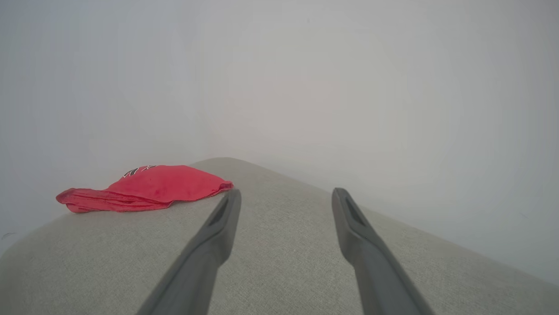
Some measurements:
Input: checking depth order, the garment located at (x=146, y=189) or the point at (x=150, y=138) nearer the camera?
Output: the garment located at (x=146, y=189)
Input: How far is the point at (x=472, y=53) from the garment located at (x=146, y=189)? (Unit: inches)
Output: 25 inches
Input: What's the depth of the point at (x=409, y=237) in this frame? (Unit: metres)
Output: 0.36 metres
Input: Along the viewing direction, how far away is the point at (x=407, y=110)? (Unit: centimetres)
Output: 46 centimetres
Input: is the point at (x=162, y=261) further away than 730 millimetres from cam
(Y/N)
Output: N
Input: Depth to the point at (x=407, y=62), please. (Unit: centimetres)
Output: 43 centimetres
